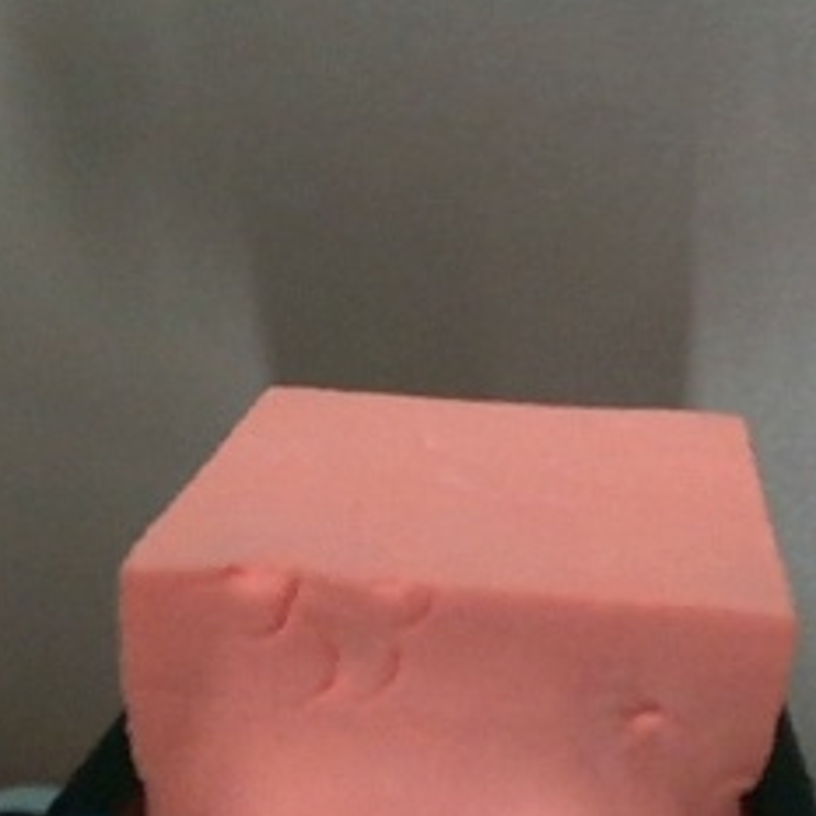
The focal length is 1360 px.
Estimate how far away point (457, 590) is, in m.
0.121
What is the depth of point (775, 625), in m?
0.121
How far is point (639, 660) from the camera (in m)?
0.122
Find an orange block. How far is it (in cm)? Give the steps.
Pixel: (457, 653)
Endpoints: (134, 735), (772, 735)
Span in the image = 772 - 134 = 638 px
Actual span ≈ 5.9 cm
Distance = focal length * actual span / span in the image = 1360 * 5.9 / 638 = 12.6 cm
